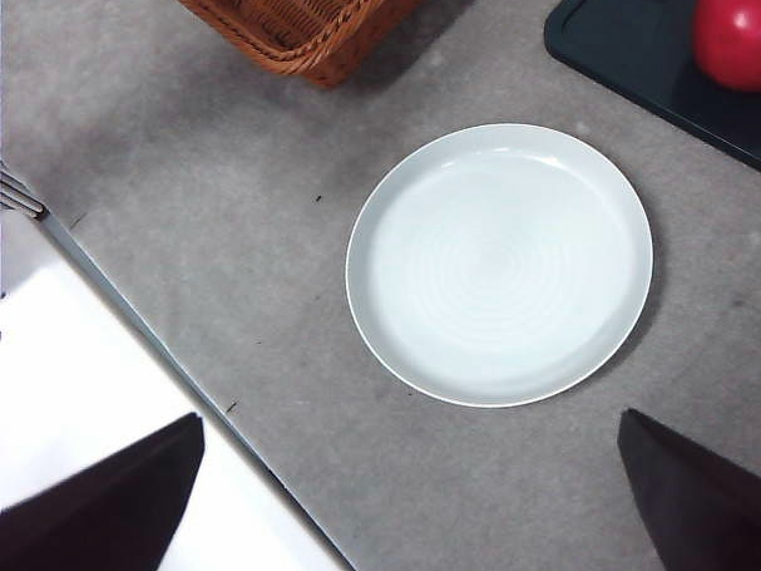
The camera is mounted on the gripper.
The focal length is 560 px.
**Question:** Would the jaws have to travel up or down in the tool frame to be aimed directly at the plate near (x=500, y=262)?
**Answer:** Move the gripper down.

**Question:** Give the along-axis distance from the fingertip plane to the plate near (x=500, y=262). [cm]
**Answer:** 23.7 centimetres from the fingertips.

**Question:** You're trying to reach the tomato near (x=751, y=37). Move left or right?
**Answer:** Going by the photo, right.

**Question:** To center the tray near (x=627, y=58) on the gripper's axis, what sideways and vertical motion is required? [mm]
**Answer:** Move the gripper 145 millimetres right and 81 millimetres up.

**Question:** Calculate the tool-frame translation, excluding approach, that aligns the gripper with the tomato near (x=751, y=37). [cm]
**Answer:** It's 18.2 centimetres right and 9.1 centimetres up.

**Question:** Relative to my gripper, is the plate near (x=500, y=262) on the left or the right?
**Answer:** From what I can see, right.

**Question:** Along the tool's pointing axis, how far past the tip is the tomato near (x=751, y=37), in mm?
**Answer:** 229 millimetres along the approach axis.

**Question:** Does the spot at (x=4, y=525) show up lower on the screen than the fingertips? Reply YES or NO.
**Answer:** YES.

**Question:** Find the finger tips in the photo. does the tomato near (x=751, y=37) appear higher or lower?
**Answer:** In the photo, the tomato near (x=751, y=37) appears higher than the finger tips.

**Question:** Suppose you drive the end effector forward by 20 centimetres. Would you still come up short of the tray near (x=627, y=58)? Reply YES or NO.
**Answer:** YES

